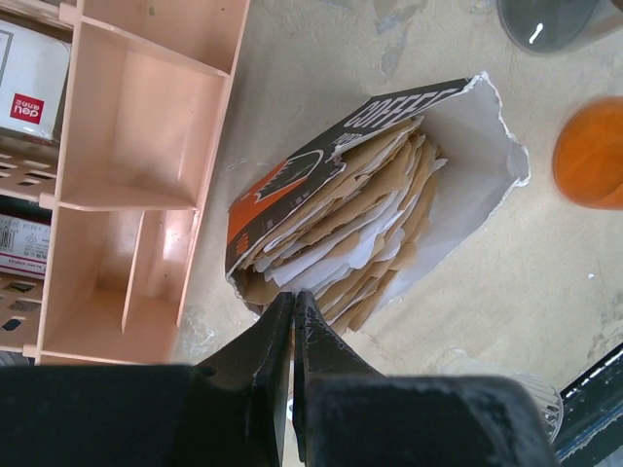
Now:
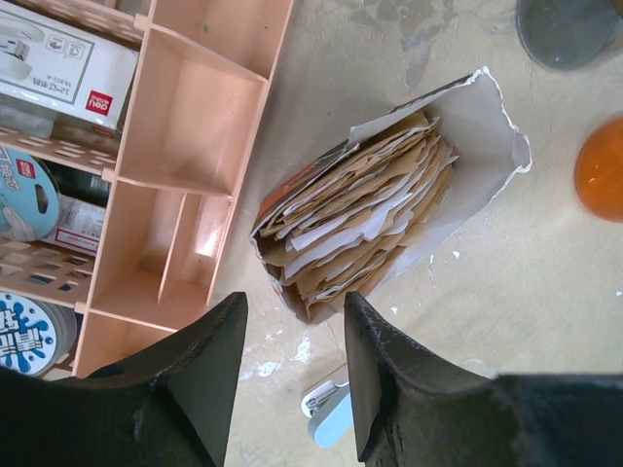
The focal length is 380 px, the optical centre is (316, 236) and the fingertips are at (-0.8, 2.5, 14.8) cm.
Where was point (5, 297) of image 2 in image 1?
out of view
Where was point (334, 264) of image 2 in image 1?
[323, 300]
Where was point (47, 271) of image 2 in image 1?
out of view
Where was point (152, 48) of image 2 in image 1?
[86, 43]
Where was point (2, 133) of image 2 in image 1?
out of view
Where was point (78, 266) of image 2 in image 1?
[24, 293]
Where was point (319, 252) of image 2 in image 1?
[304, 285]
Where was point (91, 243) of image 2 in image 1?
[38, 265]
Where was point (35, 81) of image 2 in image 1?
out of view
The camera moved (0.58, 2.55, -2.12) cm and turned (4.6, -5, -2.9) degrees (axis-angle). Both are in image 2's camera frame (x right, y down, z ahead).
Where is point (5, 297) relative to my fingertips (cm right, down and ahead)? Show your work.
Same point in image 1: out of view, so can't triangulate
Depth ≈ 22.6 cm
Right of the camera ≈ -18.8 cm
Down from the camera ≈ 3.7 cm
Offset = (right, down, depth) − fingertips = (-18.8, 3.7, 22.6) − (-0.8, 2.5, 14.8) = (-18.0, 1.2, 7.8) cm
Between the fingers? no
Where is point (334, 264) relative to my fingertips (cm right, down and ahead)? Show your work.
Same point in image 1: (323, 300)
Lens distortion: small
Without the rotation = (323, 300) rotated by (-4.6, 5, 2.9) degrees = (353, 333)
Shift in y = 333 − 264 = 69 px
Pixels from centre = 333 − 236 = 97 px
Depth = (focal length × move down − pixels from centre × move ahead) / shift = (380 × 2.55 − 97 × (-2.12)) / 69 = (969 − (-205.64)) / 69 = 1174.64 / 69 = 17.0 cm
Right of the camera = (x − centre x) × depth / focal length = (334 − 316) × 17.0 / 380 = 0.8 cm
Down from the camera = (y − centre y) × depth / focal length = (264 − 236) × 17.0 / 380 = 1.3 cm
Offset = (right, down, depth) − fingertips = (0.8, 1.3, 17.0) − (-0.8, 2.5, 14.8) = (1.6, -1.2, 2.2) cm
Between the fingers? no
